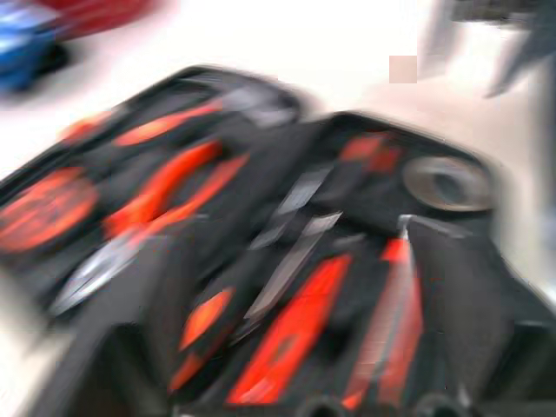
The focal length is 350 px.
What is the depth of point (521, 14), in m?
0.195
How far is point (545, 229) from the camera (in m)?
0.230
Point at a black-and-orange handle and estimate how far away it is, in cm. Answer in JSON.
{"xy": [292, 334], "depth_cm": 16.6}
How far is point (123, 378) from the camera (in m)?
0.065
